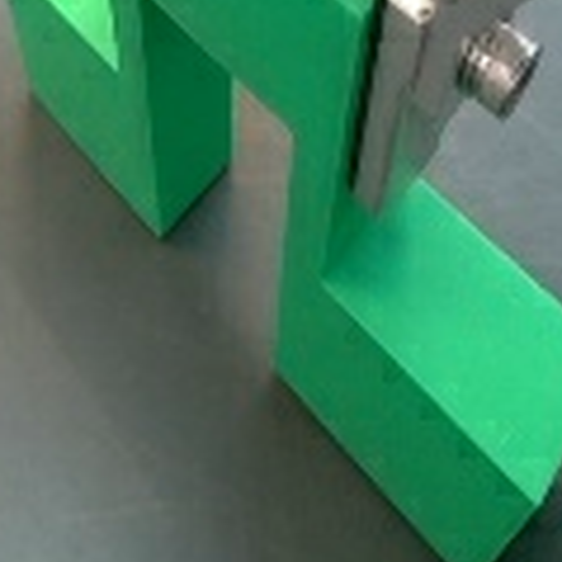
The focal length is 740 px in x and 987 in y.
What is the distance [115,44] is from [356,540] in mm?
105

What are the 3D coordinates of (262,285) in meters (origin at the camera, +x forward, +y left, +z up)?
(0.204, 0.005, -0.001)

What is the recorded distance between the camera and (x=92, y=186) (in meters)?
0.21

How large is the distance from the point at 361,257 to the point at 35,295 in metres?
0.09

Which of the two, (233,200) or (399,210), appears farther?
(233,200)

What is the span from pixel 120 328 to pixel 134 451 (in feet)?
0.09

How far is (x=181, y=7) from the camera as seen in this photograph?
0.454 ft

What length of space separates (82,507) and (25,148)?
84 millimetres

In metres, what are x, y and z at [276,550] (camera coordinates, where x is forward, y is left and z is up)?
(0.179, 0.001, -0.047)

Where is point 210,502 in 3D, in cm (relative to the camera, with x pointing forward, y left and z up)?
(18.1, 1.7, -4.0)

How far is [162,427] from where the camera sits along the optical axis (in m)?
0.19

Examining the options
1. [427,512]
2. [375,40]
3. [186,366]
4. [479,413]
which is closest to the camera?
[375,40]

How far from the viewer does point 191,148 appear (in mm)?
196

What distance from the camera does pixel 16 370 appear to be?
18.9 cm

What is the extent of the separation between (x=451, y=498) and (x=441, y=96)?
0.07m

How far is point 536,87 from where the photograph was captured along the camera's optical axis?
0.24 metres

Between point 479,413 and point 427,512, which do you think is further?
point 427,512

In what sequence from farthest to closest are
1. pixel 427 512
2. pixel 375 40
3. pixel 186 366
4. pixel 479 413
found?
pixel 186 366 → pixel 427 512 → pixel 479 413 → pixel 375 40

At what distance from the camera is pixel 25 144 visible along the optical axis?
0.21m

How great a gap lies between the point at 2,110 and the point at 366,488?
13.5 cm

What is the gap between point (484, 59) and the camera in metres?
0.11

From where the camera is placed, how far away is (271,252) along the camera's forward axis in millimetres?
208

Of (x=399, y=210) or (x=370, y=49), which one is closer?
(x=370, y=49)
